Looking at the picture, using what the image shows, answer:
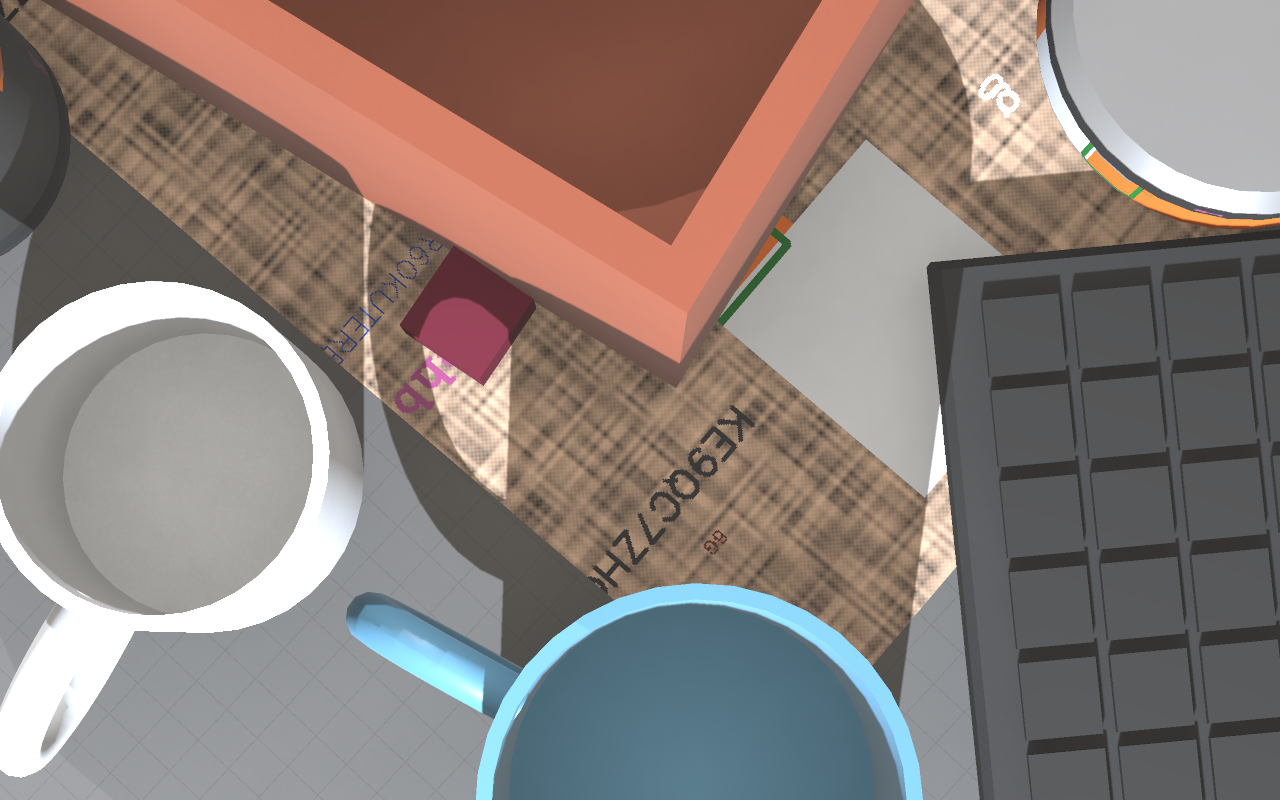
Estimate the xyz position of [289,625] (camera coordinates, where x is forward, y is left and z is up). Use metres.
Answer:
(0.738, 0.074, -0.048)

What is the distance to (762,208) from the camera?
0.617 m

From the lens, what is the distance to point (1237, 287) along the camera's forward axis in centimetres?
72.6

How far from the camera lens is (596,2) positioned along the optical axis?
74.4cm

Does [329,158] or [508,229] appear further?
[329,158]

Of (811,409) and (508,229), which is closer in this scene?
(508,229)

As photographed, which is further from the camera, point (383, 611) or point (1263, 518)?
point (1263, 518)

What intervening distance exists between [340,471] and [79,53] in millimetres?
125

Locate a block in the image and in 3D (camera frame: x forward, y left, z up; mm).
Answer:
(468, 315), at (722, 36, 18)

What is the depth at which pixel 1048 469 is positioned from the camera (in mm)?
726

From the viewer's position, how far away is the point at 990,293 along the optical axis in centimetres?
72.9

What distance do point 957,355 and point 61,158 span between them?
0.194 meters

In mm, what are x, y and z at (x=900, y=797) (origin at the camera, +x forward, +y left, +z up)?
(656, -49, -75)

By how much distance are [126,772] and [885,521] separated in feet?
0.556

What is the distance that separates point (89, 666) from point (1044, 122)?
0.763 feet

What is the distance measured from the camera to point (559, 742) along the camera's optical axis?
73.2 cm

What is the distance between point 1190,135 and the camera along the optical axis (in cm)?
71.0

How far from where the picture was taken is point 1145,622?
721mm
